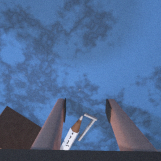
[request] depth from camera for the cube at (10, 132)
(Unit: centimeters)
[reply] 15.1 centimeters
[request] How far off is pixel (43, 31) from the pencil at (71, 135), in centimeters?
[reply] 10.5 centimeters
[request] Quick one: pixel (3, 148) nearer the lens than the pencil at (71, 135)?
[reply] yes
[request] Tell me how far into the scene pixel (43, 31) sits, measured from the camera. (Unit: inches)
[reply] 5.3 inches
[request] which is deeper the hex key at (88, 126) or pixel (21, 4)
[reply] the hex key at (88, 126)
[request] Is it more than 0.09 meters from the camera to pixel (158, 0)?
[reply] yes
